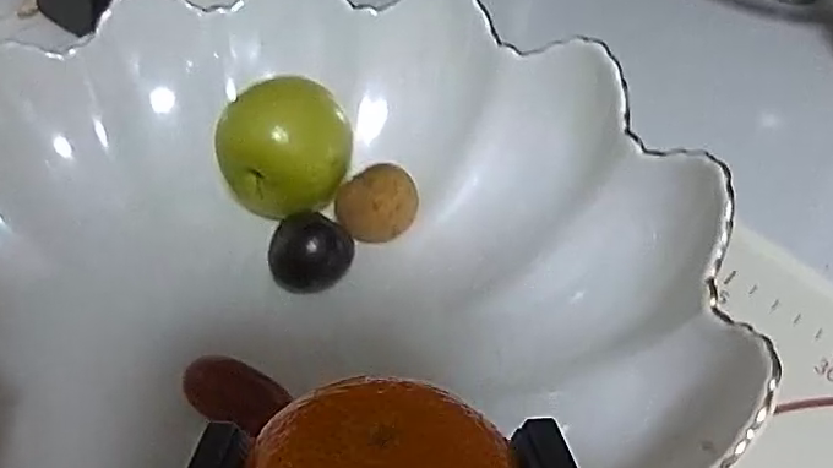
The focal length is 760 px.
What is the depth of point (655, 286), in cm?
19.6
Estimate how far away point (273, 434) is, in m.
0.109
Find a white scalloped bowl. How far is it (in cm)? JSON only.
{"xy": [44, 252], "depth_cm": 26.4}
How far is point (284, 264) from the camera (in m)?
0.239
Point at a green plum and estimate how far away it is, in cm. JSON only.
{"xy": [282, 136], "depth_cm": 24.5}
